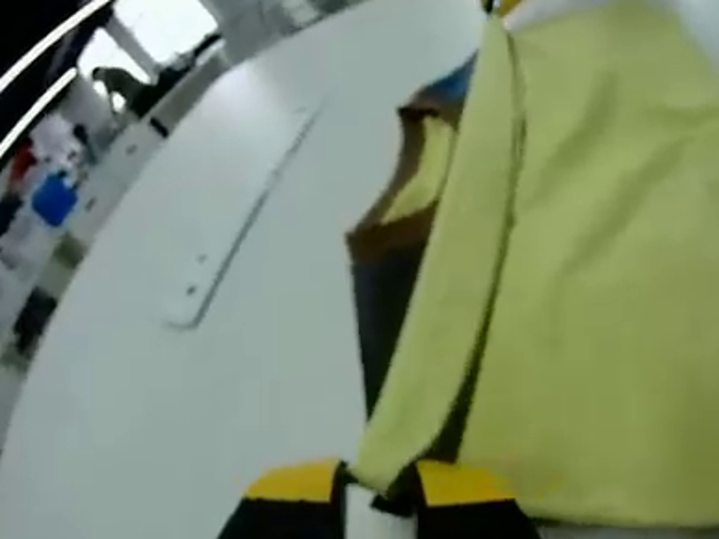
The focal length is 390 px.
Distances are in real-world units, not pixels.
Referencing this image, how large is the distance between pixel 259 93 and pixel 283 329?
20.06 inches

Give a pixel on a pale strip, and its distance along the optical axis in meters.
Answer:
(233,236), 0.323 meters

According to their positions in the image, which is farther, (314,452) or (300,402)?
(300,402)

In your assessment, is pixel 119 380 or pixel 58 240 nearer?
pixel 119 380

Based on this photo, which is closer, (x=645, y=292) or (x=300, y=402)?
(x=645, y=292)

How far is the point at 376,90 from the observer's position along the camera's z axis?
357mm

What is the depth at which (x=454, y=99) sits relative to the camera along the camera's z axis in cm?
25.7

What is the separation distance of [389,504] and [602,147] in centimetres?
19.2

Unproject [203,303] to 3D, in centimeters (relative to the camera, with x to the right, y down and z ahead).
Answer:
(-12.1, 2.5, 28.9)

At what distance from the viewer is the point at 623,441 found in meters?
0.094

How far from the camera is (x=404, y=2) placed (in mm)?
547

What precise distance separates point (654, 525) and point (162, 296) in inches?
15.24

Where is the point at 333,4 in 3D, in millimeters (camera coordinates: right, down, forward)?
(-297, -2802, 3489)

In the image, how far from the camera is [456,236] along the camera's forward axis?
0.559ft

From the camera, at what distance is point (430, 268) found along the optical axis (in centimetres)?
16.7

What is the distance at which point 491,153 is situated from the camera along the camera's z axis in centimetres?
19.1

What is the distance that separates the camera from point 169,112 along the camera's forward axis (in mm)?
2305

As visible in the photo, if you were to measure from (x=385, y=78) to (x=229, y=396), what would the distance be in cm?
32.1
